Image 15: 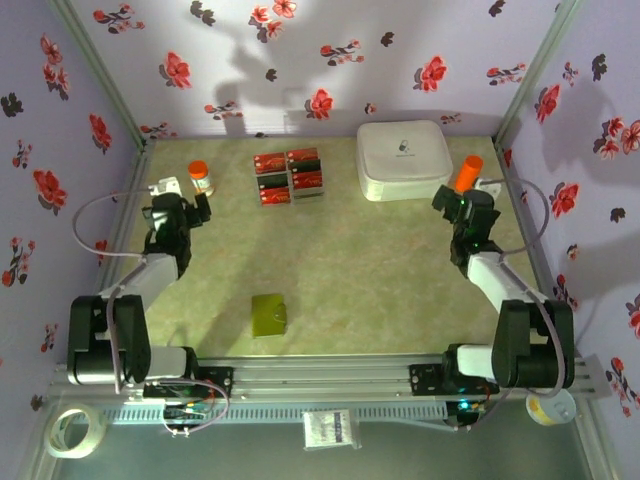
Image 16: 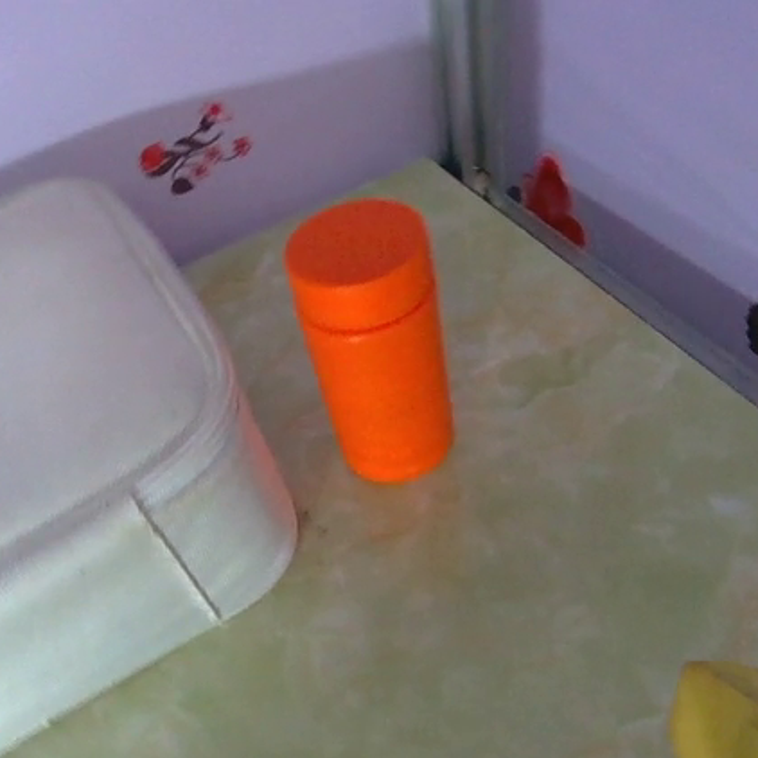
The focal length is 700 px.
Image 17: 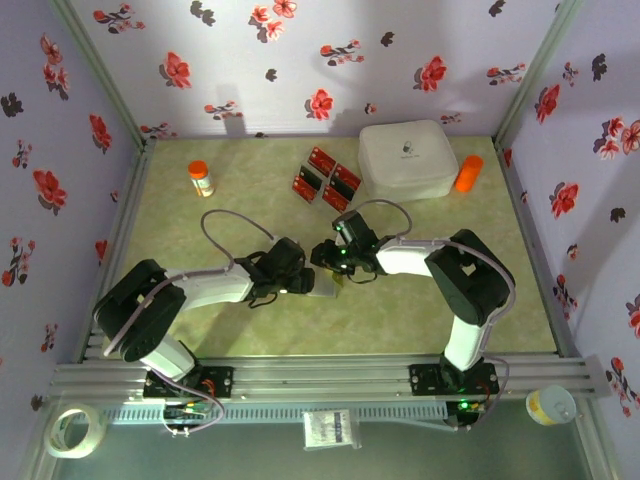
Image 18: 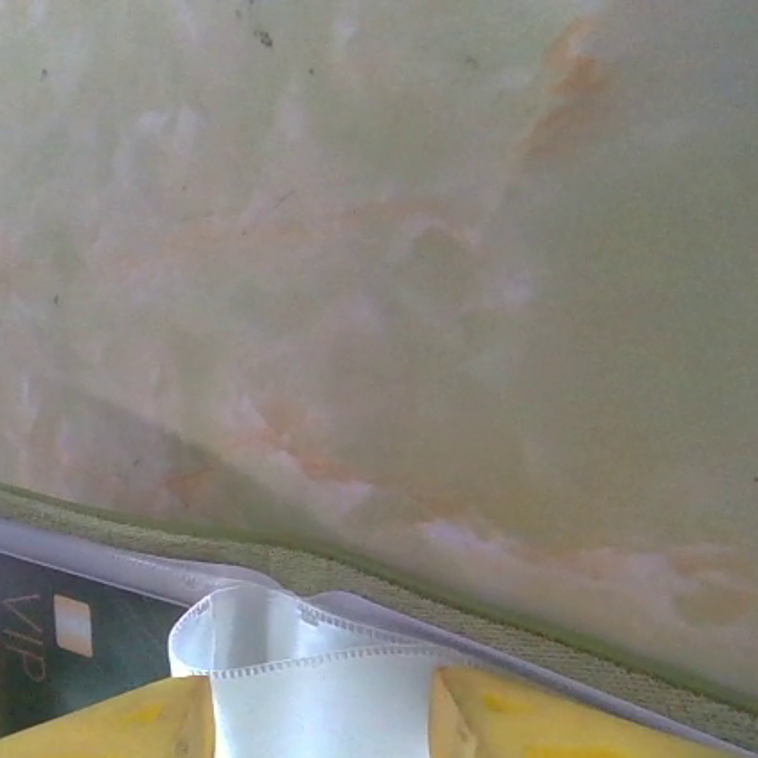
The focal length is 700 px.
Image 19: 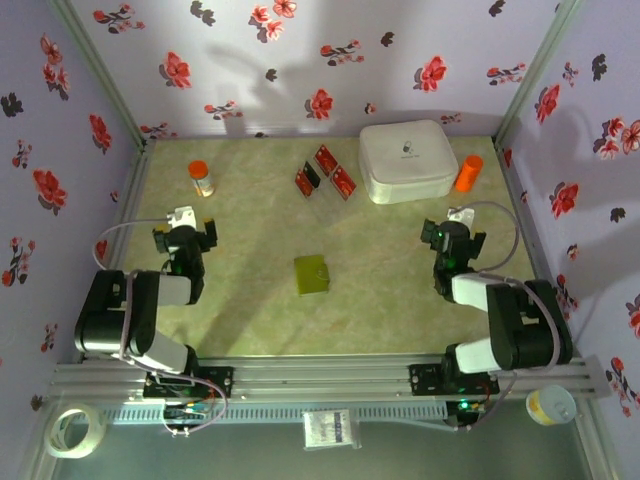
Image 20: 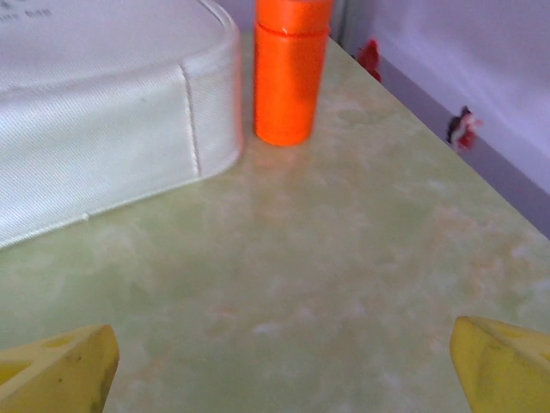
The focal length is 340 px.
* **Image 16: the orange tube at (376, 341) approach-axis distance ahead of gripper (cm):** 16.6
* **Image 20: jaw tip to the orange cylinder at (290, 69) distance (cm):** 18.5
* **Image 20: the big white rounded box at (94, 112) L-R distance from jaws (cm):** 9.6 to the left
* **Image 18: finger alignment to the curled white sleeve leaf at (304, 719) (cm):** 0.2 to the left, 0.5 down
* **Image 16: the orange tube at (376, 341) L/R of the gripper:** right
